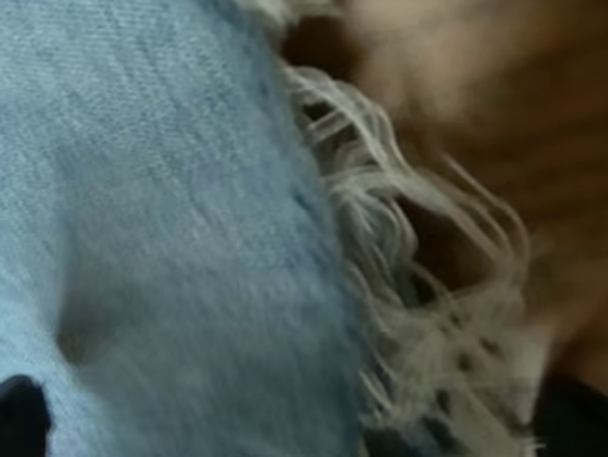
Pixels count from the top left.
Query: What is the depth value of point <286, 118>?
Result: 8.7 centimeters.
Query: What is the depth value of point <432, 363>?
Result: 10.0 centimeters.
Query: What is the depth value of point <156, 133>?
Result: 9.3 centimeters.
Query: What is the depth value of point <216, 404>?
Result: 11.6 centimeters.
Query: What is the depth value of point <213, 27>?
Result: 8.4 centimeters.
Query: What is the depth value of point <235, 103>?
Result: 8.7 centimeters.
